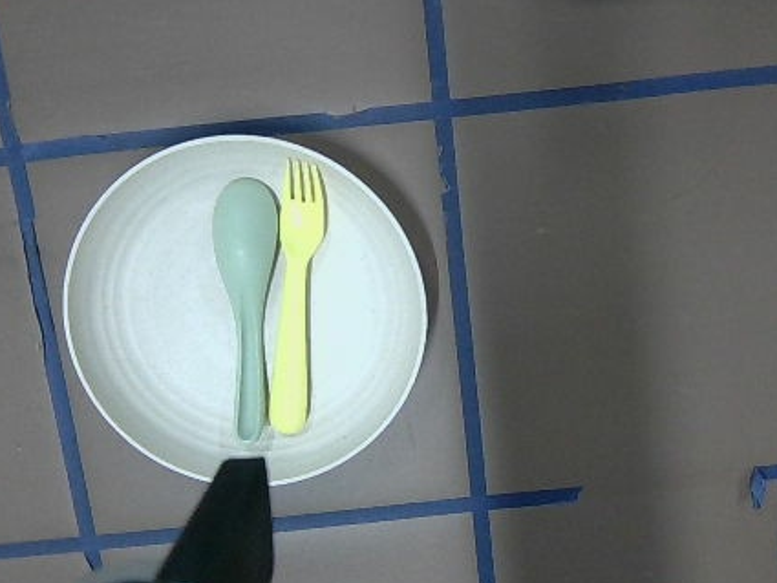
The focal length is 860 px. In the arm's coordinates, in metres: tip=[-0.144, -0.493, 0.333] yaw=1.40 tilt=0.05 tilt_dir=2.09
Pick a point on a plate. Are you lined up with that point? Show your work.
Plate: at (145, 300)
Where the gripper would land: (471, 235)
Offset right in the picture ~ -0.191 m
Offset up in the picture ~ -0.034 m
Picture right, in the arm's axes = (cos(yaw), sin(yaw)) = (cos(1.40), sin(1.40)) = (0.170, 0.985)
Picture up, in the arm's axes = (-sin(yaw), cos(yaw)) = (-0.985, 0.170)
Move = offset right * picture right + offset up * picture up = -0.191 * (0.170, 0.985) + (-0.034) * (-0.985, 0.170) = (0.001, -0.194) m
New position = tip + move = (-0.144, -0.493) + (0.001, -0.194) = (-0.143, -0.687) m
Distance to move = sqrt(0.001**2 + (-0.194)**2) = 0.194 m
Lined up (within 0.02 m)? 0.194 >= 0.02, so no
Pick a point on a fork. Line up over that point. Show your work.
Fork: at (304, 194)
Where the gripper would land: (471, 235)
Offset right in the picture ~ -0.094 m
Offset up in the picture ~ 0.026 m
Picture right, in the arm's axes = (cos(yaw), sin(yaw)) = (cos(1.40), sin(1.40)) = (0.170, 0.985)
Picture up, in the arm's axes = (-sin(yaw), cos(yaw)) = (-0.985, 0.170)
Move = offset right * picture right + offset up * picture up = -0.094 * (0.170, 0.985) + 0.026 * (-0.985, 0.170) = (-0.042, -0.088) m
New position = tip + move = (-0.144, -0.493) + (-0.042, -0.088) = (-0.186, -0.581) m
Distance to move = sqrt((-0.042)**2 + (-0.088)**2) = 0.098 m
Already lined up (within 0.02 m)? 0.098 >= 0.02, so no
